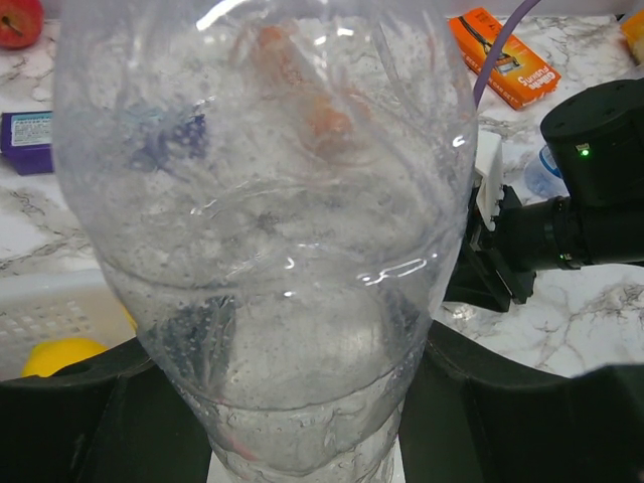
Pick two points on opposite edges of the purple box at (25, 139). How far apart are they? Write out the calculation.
Actual size ~ 5.9 cm
Endpoints: (25, 113), (27, 174)
Apparent size = sqrt((27 - 25)**2 + (174 - 113)**2) = 61 px
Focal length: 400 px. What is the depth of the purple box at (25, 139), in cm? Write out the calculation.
Depth = focal length * actual size / apparent size = 400 * 5.9 / 61 = 38.7 cm
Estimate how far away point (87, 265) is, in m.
0.373
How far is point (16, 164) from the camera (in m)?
0.381
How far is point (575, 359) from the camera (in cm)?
43.1
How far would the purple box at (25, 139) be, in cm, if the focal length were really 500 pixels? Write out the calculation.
Depth = focal length * actual size / apparent size = 500 * 5.9 / 61 = 48.4 cm
